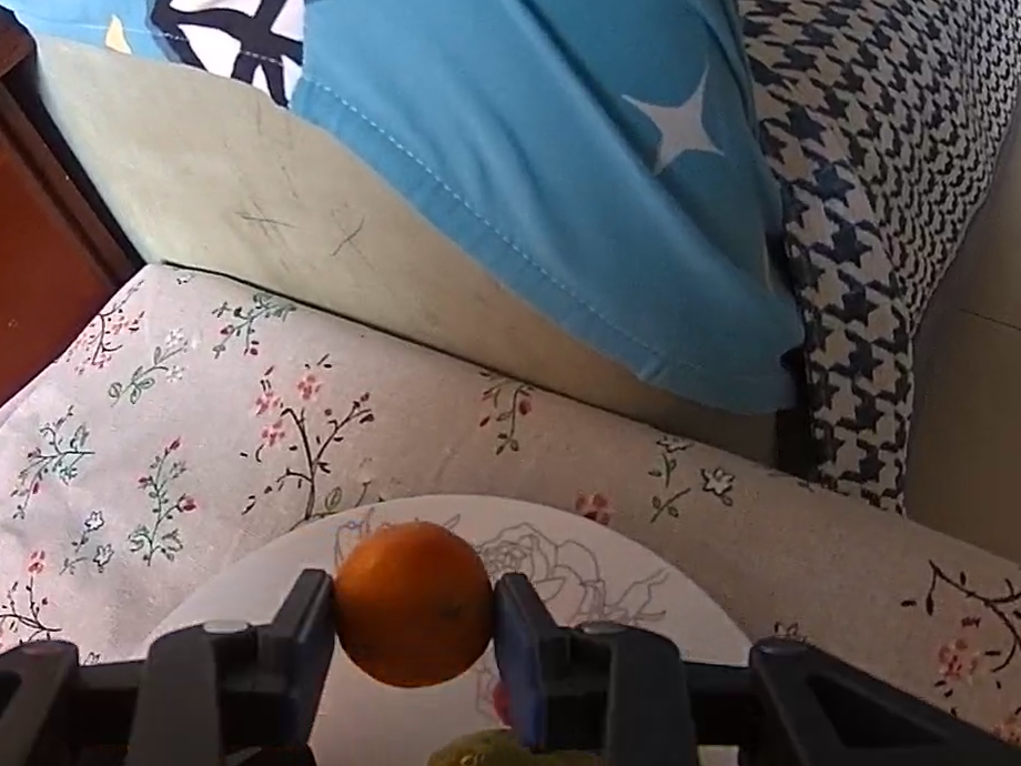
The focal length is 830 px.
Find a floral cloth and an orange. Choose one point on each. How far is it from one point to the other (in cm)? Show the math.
Floral cloth: pixel (214, 414), depth ~ 31.1 cm
Orange: pixel (412, 594), depth ~ 12.2 cm
Gap across the image ~ 7.8 cm
Depth gap = 31.1 - 12.2 = 18.9 cm
Distance = sqrt(gap across the image**2 + depth gap**2) = sqrt(7.8**2 + 18.9**2) = 20.4 cm
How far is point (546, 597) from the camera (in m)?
0.199
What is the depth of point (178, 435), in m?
0.314
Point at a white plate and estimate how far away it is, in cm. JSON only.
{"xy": [375, 735], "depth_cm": 20.0}
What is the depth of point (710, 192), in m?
0.181
